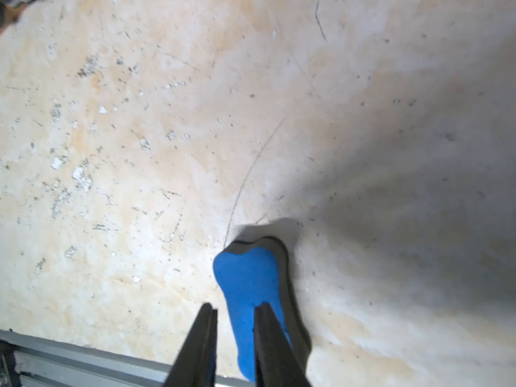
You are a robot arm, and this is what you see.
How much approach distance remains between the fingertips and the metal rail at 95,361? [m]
Roughly 0.071 m.

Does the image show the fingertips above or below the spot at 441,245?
In the image, the fingertips are below the spot at 441,245.

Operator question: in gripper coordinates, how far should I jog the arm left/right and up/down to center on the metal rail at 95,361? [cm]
The gripper should go 12.8 cm to the left and 16.4 cm down.

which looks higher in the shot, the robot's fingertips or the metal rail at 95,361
The robot's fingertips are higher in the shot.

